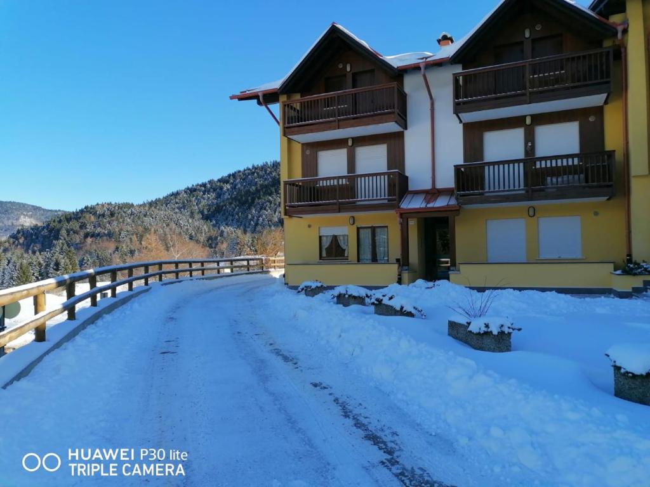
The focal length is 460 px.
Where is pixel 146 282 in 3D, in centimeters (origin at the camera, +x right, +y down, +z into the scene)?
(-680, 149, 1753)

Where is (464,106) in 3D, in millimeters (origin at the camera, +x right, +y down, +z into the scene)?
(4875, -4764, 16047)

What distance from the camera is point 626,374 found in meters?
4.61

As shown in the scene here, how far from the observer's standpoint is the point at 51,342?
6648mm

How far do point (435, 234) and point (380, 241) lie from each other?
2596 mm

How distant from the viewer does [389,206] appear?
57.2ft

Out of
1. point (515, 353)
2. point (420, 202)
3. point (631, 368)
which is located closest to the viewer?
point (631, 368)

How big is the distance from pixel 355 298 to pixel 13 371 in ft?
24.6

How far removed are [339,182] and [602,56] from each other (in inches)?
389

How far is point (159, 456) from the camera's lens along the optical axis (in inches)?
155

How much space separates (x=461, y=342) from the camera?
23.9 feet

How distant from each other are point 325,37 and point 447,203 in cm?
845

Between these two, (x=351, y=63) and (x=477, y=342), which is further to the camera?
(x=351, y=63)

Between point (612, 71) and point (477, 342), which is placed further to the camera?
point (612, 71)

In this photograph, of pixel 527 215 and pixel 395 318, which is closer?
pixel 395 318

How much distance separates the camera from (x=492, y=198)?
15586 millimetres

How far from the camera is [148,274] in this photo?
17.0 meters

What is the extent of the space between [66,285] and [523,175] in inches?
546

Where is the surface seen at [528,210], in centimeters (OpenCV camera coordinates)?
(713, -117, 1616)

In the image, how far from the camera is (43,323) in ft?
21.3

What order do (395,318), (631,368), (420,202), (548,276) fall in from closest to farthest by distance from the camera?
(631,368) → (395,318) → (548,276) → (420,202)

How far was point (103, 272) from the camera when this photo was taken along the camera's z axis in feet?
36.0

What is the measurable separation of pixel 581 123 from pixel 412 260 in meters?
7.46
